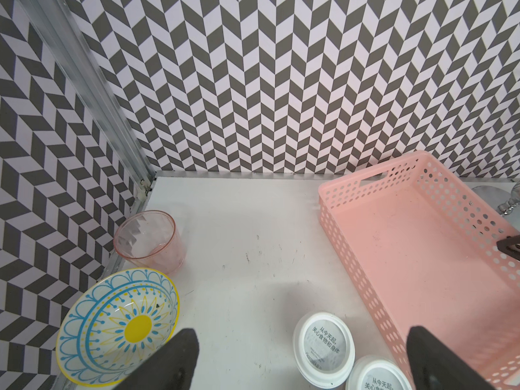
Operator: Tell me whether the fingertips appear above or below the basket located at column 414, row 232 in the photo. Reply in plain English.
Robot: The fingertips appear below the basket located at column 414, row 232 in the photo.
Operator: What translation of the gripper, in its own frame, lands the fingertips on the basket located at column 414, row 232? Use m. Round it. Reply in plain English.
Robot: In the end effector's frame, the offset from the fingertips to the basket located at column 414, row 232 is 0.25 metres right, 0.15 metres down and 0.30 metres forward.
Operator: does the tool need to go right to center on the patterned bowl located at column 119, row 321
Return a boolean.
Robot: False
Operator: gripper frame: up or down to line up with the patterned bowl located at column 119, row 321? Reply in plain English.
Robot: In the tool frame, the vertical direction toward the patterned bowl located at column 119, row 321 is down.
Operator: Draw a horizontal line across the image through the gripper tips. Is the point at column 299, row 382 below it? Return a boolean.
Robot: True.
